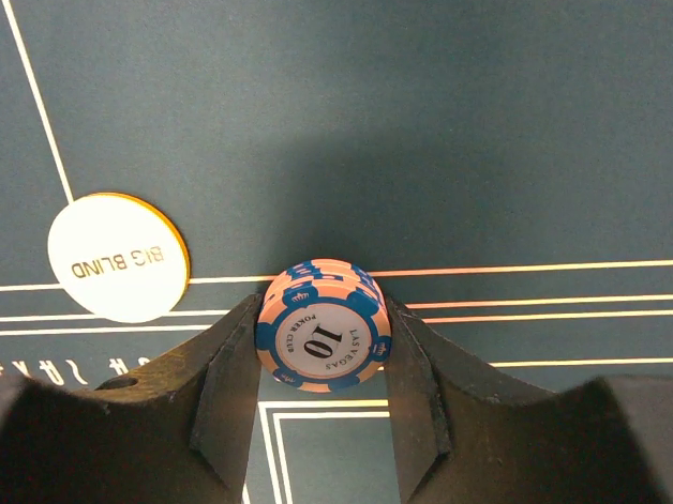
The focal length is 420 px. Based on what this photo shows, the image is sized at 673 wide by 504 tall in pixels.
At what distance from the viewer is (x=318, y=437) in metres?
0.174

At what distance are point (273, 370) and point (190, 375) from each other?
0.182 ft

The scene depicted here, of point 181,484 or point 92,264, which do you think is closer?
point 181,484

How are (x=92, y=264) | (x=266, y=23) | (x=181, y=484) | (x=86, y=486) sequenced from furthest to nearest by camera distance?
1. (x=92, y=264)
2. (x=266, y=23)
3. (x=181, y=484)
4. (x=86, y=486)

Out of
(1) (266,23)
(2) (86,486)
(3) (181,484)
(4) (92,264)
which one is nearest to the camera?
(2) (86,486)

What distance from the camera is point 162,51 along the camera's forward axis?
118 millimetres

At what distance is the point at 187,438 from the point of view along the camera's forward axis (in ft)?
0.216

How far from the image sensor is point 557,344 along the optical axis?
152mm

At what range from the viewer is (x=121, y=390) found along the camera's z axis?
66mm

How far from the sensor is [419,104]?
12.1 cm

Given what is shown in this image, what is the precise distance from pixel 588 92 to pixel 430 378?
95mm

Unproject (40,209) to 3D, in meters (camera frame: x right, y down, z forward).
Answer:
(-0.099, -0.014, 0.138)

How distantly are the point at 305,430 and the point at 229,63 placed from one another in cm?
14.0

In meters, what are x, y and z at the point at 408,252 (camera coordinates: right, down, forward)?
(0.024, 0.000, 0.140)

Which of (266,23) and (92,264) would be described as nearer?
(266,23)

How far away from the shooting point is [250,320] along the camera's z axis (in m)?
0.119

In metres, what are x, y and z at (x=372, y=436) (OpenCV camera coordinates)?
(0.015, 0.076, 0.173)

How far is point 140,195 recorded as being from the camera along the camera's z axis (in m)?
0.135

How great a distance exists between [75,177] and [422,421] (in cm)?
12.7

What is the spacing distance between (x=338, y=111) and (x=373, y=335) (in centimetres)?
6.6

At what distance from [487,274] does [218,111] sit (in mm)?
100

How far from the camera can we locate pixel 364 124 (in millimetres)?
124

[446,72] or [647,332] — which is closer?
[446,72]
